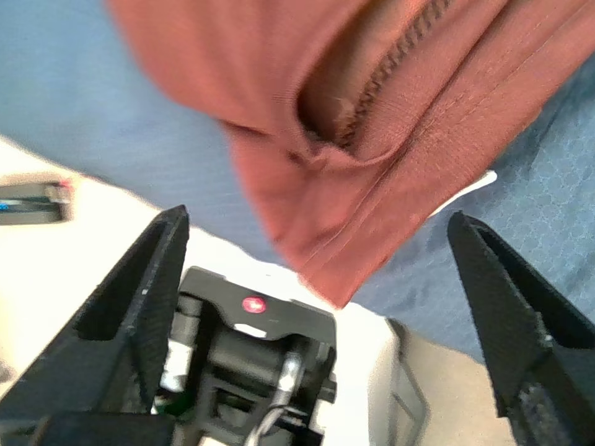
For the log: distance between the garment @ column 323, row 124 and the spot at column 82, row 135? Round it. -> I get 15 cm.
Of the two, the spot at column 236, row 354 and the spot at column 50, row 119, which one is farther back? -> The spot at column 236, row 354 is the more distant one.
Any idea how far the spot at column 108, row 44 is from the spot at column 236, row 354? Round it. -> Somewhere around 51 cm.
